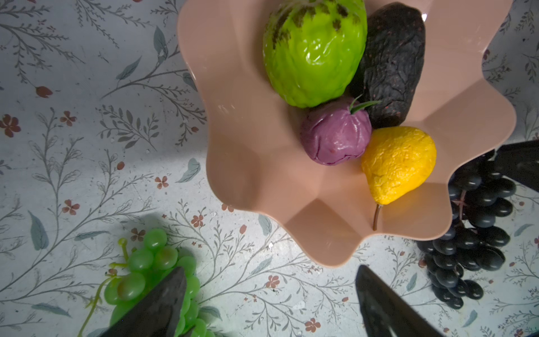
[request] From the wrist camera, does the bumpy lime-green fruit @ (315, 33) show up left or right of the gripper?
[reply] right
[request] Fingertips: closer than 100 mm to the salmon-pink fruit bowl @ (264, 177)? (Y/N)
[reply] Y
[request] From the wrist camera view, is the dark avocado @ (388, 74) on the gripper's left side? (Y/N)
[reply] N
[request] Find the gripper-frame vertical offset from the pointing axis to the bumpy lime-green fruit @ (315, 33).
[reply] 104 mm up
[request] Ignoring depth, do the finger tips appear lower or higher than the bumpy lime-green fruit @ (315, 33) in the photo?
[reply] lower
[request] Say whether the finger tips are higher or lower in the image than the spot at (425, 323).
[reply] higher
